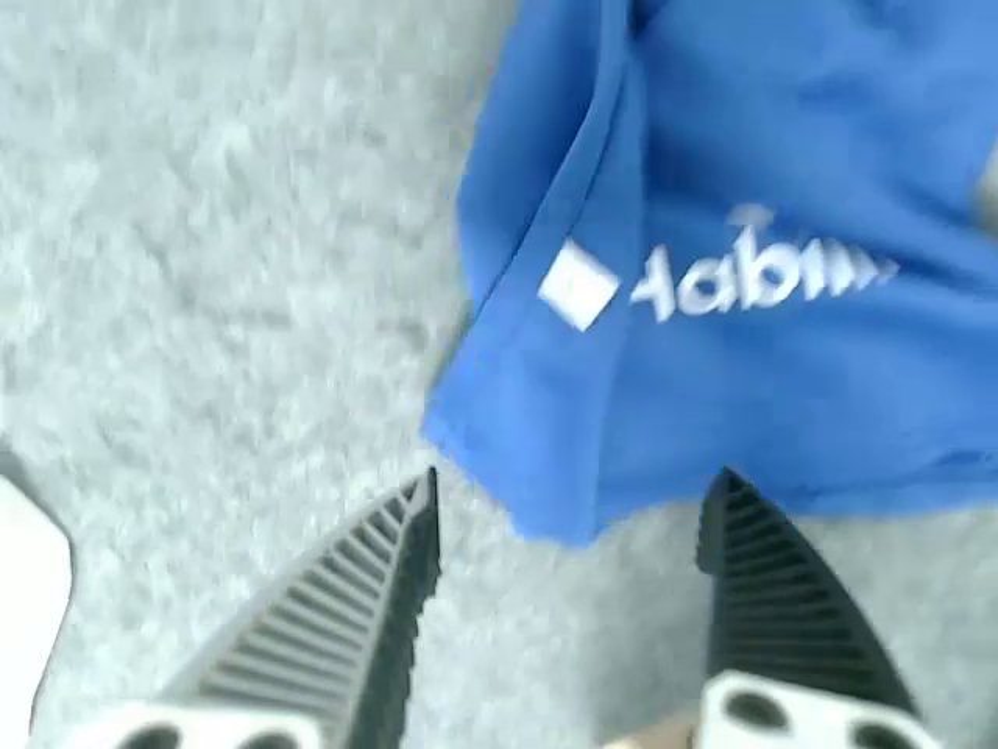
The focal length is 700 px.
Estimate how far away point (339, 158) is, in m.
0.23
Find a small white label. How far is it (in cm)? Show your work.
Pixel: (580, 287)
Edges: (550, 265), (604, 308)
Span in pixels = √((604 − 550)² + (308 − 265)²) = 69 px
Actual span ≈ 2.2 cm
Depth = focal length × actual span ÷ span in pixels = 700 × 2.2 ÷ 69 = 22.3 cm
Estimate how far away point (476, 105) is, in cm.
22.2
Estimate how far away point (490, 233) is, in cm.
22.5
